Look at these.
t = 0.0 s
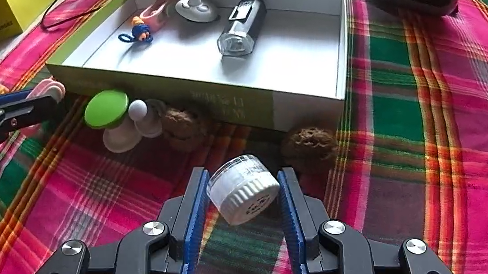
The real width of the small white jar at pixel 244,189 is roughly 1 inch.
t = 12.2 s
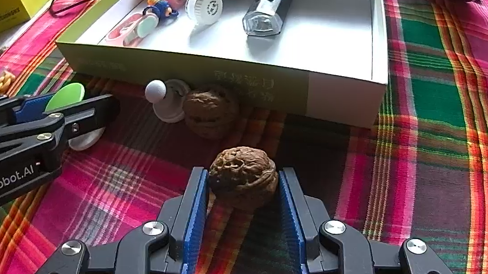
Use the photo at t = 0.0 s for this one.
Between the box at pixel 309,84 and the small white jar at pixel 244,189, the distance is 4 inches.
